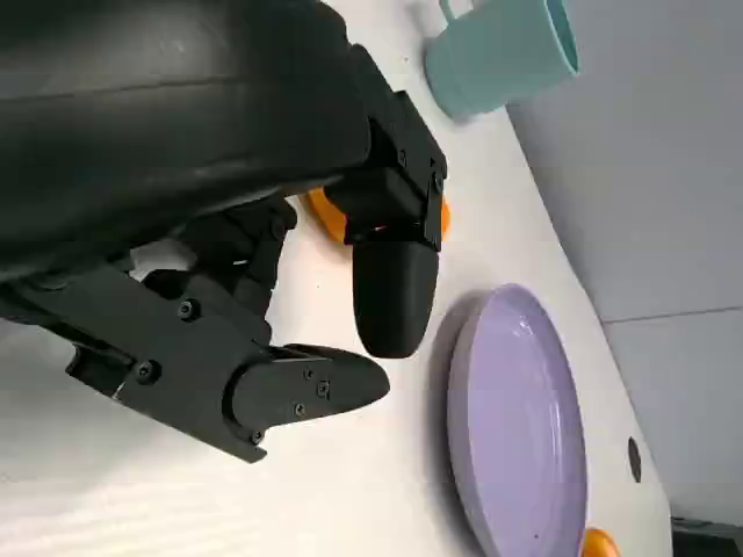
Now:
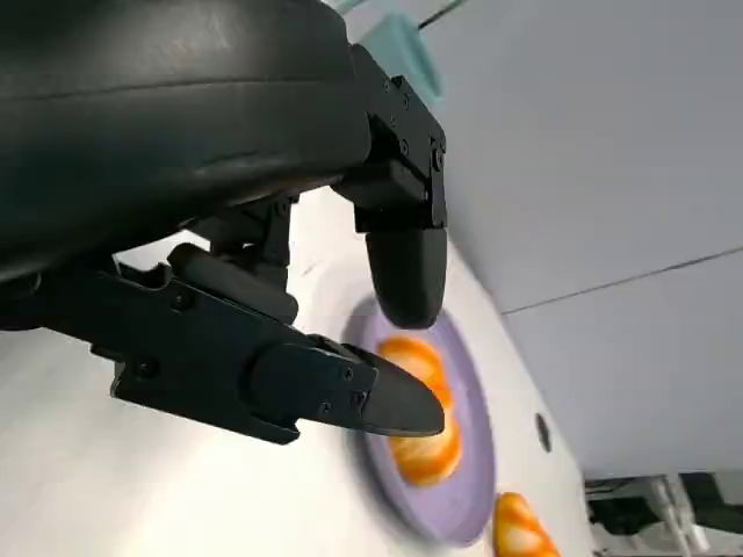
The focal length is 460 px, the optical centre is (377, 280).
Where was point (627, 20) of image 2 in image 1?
out of view
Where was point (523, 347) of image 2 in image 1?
[621, 361]
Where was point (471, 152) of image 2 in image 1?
[594, 137]
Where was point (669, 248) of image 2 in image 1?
out of view
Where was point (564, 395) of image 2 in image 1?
[663, 420]
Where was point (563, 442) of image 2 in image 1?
[654, 471]
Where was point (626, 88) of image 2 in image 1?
out of view
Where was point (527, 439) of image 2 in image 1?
[618, 467]
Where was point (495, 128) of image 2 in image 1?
[627, 110]
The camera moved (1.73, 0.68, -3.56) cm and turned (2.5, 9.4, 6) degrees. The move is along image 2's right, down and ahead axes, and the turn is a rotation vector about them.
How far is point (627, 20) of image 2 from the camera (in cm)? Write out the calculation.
In image 1: out of view, so can't triangulate
Depth ≈ 44.2 cm
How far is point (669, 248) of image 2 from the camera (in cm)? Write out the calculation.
In image 1: out of view, so can't triangulate
Depth ≈ 55.2 cm
